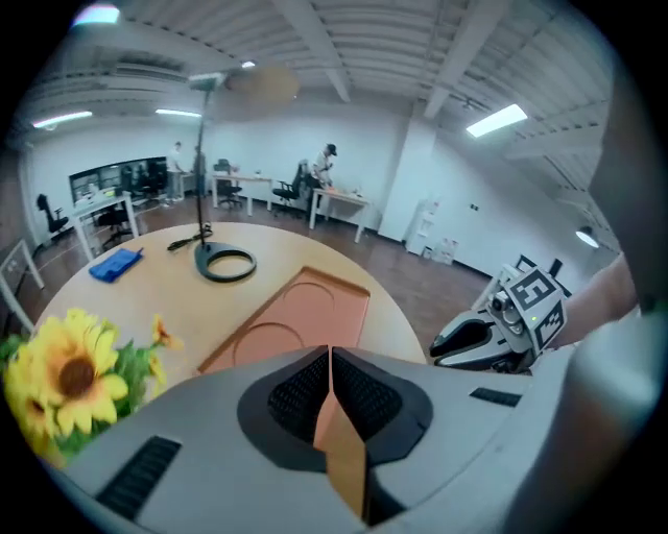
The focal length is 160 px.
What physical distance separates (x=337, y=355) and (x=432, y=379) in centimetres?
5.8

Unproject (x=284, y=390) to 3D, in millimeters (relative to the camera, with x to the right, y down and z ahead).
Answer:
(-23, 56, 58)

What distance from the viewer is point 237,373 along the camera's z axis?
62 millimetres

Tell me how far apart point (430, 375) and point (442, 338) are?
0.197 meters

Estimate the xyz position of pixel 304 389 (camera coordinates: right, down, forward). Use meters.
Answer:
(-0.017, 0.067, 0.071)

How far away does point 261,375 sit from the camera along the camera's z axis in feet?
0.202

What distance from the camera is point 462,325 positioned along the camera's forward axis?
197mm

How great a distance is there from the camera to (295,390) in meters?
0.065

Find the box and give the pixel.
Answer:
[296,319]

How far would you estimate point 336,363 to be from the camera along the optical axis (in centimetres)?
9.6

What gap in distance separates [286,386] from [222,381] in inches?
1.20

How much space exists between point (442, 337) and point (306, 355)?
22.3cm

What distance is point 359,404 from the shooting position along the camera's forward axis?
0.071 m

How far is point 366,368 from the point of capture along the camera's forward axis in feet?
0.236

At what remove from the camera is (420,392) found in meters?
0.048
